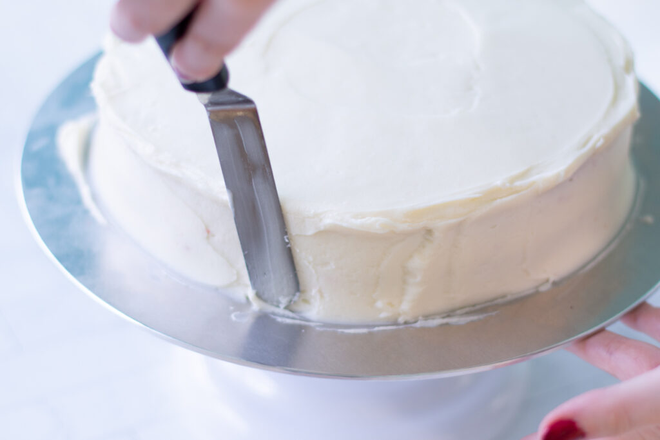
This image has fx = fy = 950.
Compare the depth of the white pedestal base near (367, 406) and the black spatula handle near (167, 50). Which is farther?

The white pedestal base sits farther back.

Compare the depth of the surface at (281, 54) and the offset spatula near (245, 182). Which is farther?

The surface at (281, 54) sits farther back.

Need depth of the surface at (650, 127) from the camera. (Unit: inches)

That's 24 in.

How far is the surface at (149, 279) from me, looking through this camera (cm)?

The depth is 51 cm.

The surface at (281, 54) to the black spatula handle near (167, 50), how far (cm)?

Around 19 cm.

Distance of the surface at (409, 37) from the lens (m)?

0.57 m, roughly.

